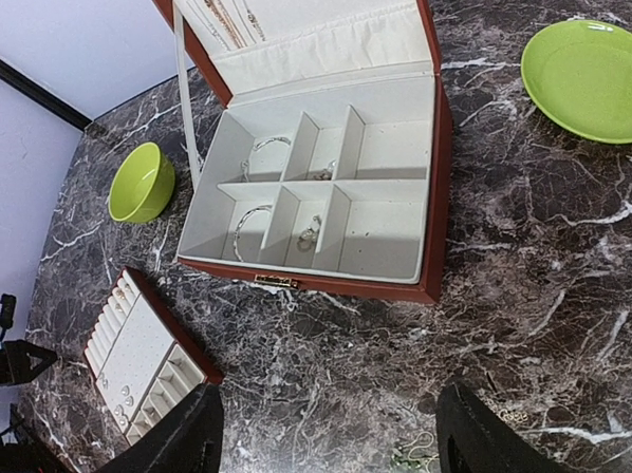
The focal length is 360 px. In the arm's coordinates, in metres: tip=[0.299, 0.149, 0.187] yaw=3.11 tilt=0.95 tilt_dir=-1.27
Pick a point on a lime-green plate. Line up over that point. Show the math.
Lime-green plate: at (593, 76)
Where the gripper would land: (432, 381)
Gap right in the image ≈ 0.192 m
Gap up in the image ≈ 0.234 m
Image right, in the arm's axes = (cos(yaw), sin(yaw)) = (cos(3.11), sin(3.11)) = (-1.000, 0.032)
Image up, in the arm's axes = (-sin(yaw), cos(yaw)) = (-0.032, -1.000)
Move = gap right * image right + gap up * image up = 0.192 * (-1.000, 0.032) + 0.234 * (-0.032, -1.000) = (-0.199, -0.228) m
Goal = tip + move = (0.299, 0.149) + (-0.199, -0.228) = (0.100, -0.079) m
Distance to move = sqrt((-0.199)^2 + (-0.228)^2) = 0.303 m
Lined up to begin with (within 0.02 m)? 0.303 >= 0.02, so no
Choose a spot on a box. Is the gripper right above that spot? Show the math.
Box: at (322, 188)
Where the gripper would land: (432, 381)
Gap right in the image ≈ -0.074 m
Gap up in the image ≈ 0.162 m
Image right, in the arm's axes = (cos(yaw), sin(yaw)) = (cos(3.11), sin(3.11)) = (-1.000, 0.032)
Image up, in the arm's axes = (-sin(yaw), cos(yaw)) = (-0.032, -1.000)
Move = gap right * image right + gap up * image up = -0.074 * (-1.000, 0.032) + 0.162 * (-0.032, -1.000) = (0.069, -0.164) m
Goal = tip + move = (0.299, 0.149) + (0.069, -0.164) = (0.368, -0.015) m
Distance to move = sqrt(0.069^2 + (-0.164)^2) = 0.178 m
Lined up (within 0.02 m)? 0.178 >= 0.02, so no
